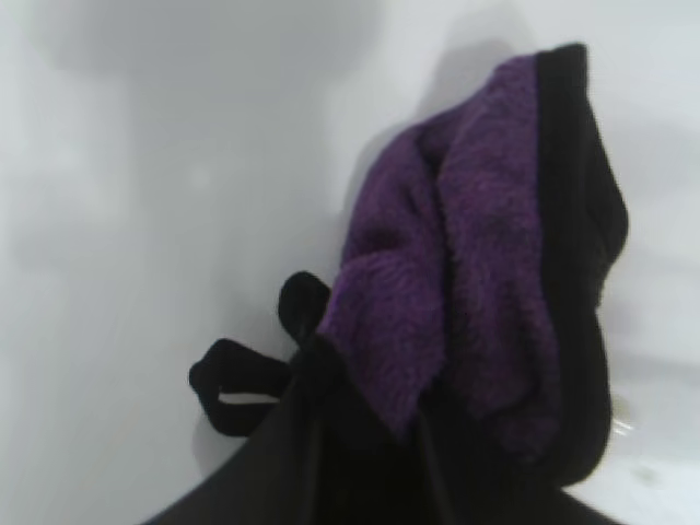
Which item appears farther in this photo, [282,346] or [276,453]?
[282,346]

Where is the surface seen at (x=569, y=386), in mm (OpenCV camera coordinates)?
(41, 26, 107)

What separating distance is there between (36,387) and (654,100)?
0.591 ft

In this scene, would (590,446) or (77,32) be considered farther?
(77,32)

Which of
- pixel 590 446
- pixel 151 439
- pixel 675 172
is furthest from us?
pixel 151 439

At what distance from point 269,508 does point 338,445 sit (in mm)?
29

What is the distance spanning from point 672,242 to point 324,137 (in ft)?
0.287

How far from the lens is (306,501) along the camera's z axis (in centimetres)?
6.8

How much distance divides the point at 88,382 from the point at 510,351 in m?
0.118

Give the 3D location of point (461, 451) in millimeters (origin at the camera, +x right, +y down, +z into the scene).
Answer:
(15, 29, 80)

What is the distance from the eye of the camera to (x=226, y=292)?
15.2 cm

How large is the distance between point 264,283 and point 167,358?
3.5 centimetres

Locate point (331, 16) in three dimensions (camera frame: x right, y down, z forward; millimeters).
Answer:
(-6, -61, 147)

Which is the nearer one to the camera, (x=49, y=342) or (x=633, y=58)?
(x=633, y=58)

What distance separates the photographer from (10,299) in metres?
0.164

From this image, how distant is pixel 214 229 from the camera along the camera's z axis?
6.02 inches

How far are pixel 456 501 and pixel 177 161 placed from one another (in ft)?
0.394

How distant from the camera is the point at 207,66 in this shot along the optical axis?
0.154 m

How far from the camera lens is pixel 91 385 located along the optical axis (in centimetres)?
16.0

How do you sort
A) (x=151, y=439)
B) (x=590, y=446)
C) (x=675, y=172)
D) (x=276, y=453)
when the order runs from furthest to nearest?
1. (x=151, y=439)
2. (x=675, y=172)
3. (x=590, y=446)
4. (x=276, y=453)

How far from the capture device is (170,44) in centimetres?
15.6

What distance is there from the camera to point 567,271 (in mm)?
108

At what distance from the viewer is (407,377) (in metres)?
0.102
